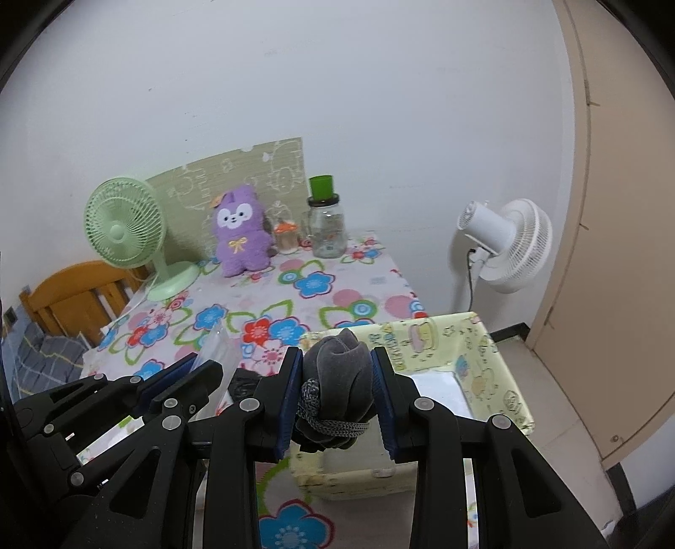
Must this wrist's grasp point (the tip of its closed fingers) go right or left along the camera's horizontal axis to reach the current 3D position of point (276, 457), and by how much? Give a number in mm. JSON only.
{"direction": "left", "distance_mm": 19}

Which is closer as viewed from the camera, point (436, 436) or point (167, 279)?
point (436, 436)

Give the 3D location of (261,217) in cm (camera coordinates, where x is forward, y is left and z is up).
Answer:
(60.1, 18.0, 17.6)

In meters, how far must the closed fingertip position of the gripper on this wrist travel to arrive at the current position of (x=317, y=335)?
0.14

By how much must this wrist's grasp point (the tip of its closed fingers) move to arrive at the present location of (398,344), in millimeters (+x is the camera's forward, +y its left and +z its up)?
(146, -68, -23)

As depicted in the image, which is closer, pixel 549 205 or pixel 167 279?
pixel 167 279

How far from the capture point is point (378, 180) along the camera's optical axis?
66.3 centimetres

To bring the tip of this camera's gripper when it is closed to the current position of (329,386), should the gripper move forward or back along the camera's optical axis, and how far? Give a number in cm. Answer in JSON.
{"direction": "back", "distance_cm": 2.6}

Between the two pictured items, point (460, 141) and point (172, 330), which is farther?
point (460, 141)

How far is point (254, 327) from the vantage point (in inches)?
17.18

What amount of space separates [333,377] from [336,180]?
634mm

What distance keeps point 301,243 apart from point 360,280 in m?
0.25

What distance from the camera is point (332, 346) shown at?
113 millimetres

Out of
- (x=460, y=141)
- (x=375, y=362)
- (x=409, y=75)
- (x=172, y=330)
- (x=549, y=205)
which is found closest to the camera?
(x=375, y=362)

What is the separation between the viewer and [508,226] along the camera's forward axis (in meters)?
0.58

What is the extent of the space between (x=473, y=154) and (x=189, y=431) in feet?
2.85

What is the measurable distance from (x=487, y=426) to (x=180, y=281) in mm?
682

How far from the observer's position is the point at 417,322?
0.27m

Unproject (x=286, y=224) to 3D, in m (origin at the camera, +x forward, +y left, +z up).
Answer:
(0.605, 0.118, 0.157)

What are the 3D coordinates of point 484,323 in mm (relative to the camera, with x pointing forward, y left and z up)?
(1081, -708, -159)

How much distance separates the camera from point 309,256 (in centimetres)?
63.3

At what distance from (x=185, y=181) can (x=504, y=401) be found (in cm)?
79.0

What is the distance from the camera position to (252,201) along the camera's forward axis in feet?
1.95

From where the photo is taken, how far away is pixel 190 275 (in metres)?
0.60

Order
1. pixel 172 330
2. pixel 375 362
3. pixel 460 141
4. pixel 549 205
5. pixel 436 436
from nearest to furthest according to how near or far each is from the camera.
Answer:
1. pixel 436 436
2. pixel 375 362
3. pixel 172 330
4. pixel 460 141
5. pixel 549 205

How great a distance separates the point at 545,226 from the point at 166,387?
0.77 metres

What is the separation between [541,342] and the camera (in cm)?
101.6
